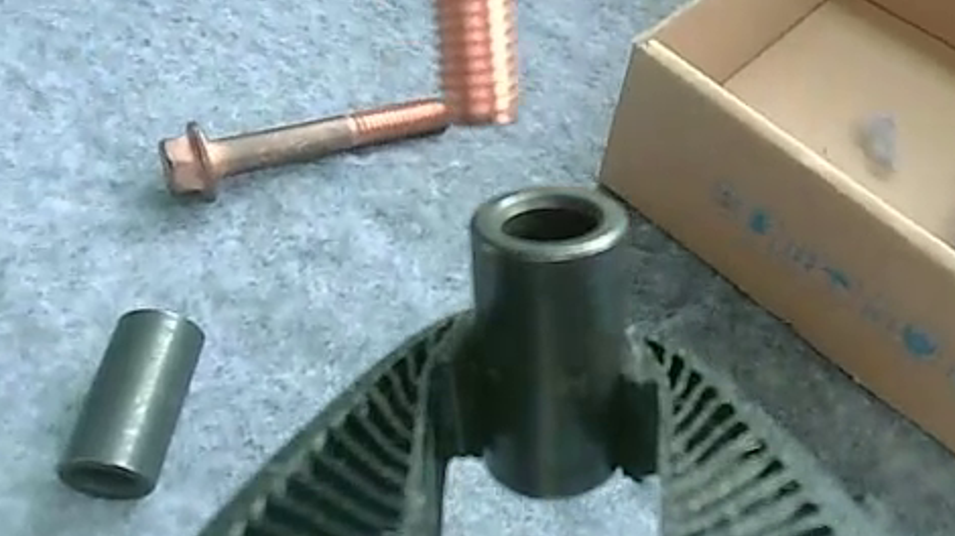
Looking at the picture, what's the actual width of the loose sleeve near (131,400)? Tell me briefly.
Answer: I'd put it at 0.018 metres.
